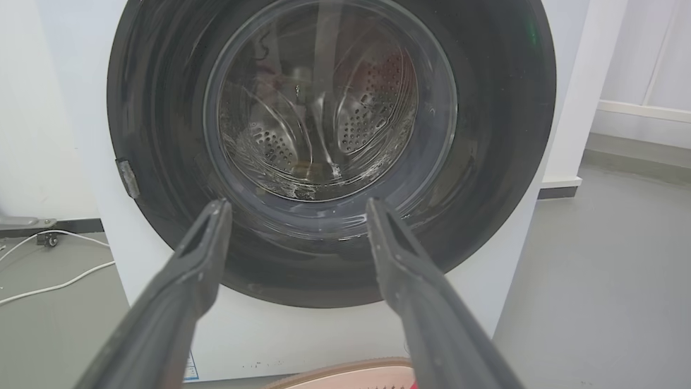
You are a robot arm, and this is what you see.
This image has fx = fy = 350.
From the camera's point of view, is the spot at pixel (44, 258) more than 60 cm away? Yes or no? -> yes
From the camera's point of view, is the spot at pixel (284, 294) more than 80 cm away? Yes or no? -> no
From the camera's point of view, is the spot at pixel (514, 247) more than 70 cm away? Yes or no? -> no
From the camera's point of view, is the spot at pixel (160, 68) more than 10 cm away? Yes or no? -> yes
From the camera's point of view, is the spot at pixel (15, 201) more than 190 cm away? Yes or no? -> no
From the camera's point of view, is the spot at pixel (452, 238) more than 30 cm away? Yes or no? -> yes
